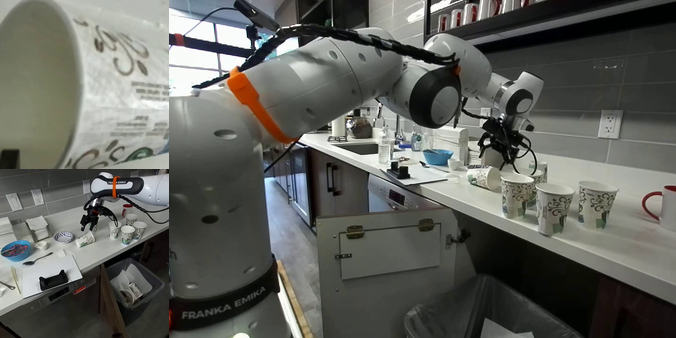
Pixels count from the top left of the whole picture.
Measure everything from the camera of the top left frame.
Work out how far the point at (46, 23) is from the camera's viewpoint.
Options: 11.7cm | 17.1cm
17.1cm
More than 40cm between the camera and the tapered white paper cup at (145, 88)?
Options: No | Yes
No
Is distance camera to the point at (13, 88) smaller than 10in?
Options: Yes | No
Yes
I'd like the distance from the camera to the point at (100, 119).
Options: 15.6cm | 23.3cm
15.6cm
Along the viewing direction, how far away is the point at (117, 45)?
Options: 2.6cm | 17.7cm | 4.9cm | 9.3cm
17.7cm
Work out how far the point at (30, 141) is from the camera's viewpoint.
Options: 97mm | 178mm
178mm
